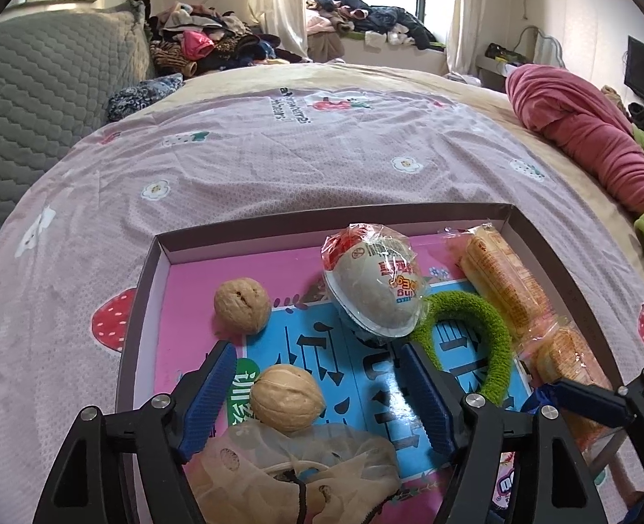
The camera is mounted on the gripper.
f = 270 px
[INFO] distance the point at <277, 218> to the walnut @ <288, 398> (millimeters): 119
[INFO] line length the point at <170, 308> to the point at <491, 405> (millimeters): 181
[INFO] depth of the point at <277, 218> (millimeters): 185
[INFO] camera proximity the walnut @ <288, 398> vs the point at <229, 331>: walnut @ <288, 398>
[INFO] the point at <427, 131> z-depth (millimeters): 356
